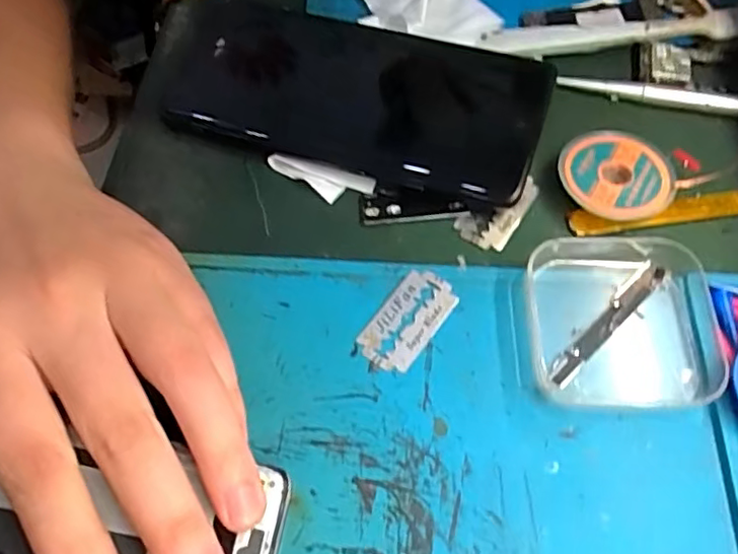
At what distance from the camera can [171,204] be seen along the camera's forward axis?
10.25 inches

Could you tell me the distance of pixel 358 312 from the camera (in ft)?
0.764

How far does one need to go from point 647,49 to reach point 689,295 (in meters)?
0.128

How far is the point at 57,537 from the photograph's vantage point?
163 mm

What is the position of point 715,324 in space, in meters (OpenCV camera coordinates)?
(0.126, 0.017, 0.223)

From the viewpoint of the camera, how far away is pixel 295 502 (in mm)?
201

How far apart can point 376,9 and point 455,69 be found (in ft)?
0.179

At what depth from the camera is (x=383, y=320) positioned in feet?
0.756

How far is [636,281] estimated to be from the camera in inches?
9.07

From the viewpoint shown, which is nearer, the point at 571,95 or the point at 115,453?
the point at 115,453

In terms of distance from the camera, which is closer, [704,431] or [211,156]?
[704,431]

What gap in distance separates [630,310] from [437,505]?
0.101 metres

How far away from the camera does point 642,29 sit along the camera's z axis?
281 millimetres

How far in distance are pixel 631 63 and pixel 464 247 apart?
13.1 centimetres

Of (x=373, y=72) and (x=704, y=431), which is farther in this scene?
(x=373, y=72)

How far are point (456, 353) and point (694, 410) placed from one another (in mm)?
83

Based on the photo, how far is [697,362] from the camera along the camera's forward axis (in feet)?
0.718

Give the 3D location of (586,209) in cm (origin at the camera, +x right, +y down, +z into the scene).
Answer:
(8.8, -2.7, 24.6)

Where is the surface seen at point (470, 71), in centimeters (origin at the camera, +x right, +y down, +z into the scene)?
(4.7, -9.5, 28.4)

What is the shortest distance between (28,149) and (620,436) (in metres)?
0.240

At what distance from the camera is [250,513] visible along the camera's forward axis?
0.184 meters

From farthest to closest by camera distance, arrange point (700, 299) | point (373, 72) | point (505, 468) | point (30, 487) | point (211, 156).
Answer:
point (373, 72)
point (211, 156)
point (700, 299)
point (505, 468)
point (30, 487)

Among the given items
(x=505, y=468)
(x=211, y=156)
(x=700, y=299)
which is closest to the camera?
(x=505, y=468)
